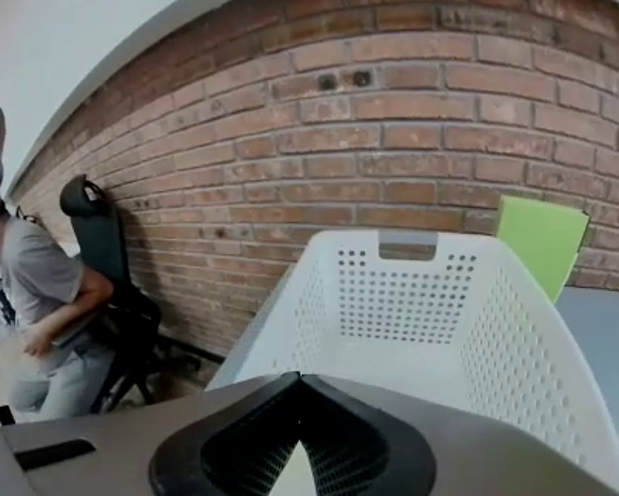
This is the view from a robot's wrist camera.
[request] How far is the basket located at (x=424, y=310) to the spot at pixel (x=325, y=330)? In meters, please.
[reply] approximately 0.158 m
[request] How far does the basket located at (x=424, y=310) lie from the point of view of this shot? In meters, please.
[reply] approximately 0.334 m
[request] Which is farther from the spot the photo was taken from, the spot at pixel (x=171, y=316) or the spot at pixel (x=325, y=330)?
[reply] the spot at pixel (x=171, y=316)
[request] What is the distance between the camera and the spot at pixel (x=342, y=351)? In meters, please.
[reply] approximately 0.381 m
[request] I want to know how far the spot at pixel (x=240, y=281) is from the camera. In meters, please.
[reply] approximately 0.813 m
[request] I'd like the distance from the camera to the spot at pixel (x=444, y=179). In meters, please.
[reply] approximately 0.453 m
